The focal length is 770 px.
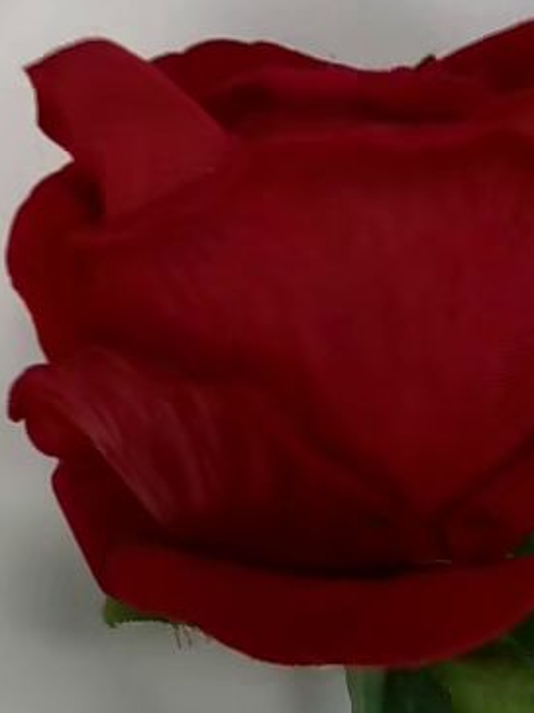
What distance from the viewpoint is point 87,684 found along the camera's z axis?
0.137 metres

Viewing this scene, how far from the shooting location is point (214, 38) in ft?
0.388

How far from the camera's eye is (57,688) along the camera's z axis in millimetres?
136

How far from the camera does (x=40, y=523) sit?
0.130 metres

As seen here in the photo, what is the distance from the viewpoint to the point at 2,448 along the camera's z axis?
12.7 cm

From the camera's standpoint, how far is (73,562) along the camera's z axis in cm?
13.2

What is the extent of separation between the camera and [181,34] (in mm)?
118

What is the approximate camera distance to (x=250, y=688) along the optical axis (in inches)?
5.47

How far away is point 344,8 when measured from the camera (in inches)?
4.69
